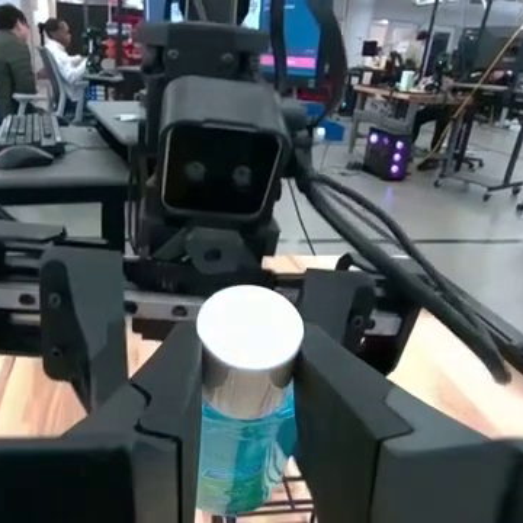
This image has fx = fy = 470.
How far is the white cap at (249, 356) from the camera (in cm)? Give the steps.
Real size ≈ 2.9 cm
Opposite edges: (249, 286), (249, 417)
Size in pixels = 417 - 286 = 131 px
Depth = focal length * real size / size in pixels = 470 * 2.9 / 131 = 10.4 cm
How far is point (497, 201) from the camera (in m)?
4.404
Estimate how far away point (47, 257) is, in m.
0.165
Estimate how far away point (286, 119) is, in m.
0.188
